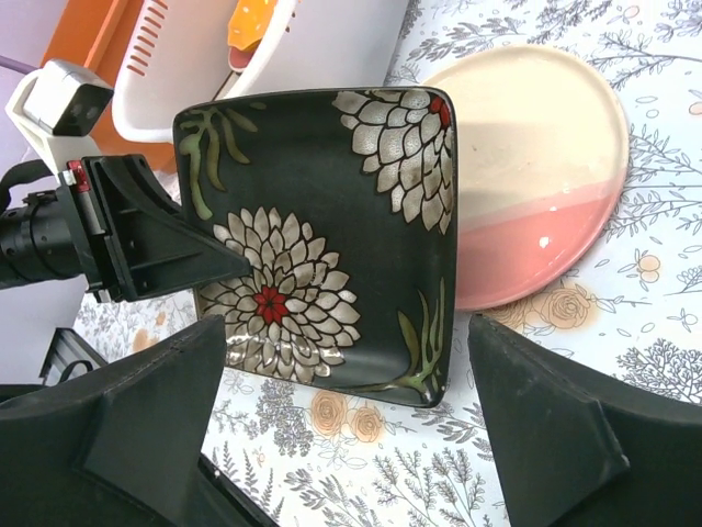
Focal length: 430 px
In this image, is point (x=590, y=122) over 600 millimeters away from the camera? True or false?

false

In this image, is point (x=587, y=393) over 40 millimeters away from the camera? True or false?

true

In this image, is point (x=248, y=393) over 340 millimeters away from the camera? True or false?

true

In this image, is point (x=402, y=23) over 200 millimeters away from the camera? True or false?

true

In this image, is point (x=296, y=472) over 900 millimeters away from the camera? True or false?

false

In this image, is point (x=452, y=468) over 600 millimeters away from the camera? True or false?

false

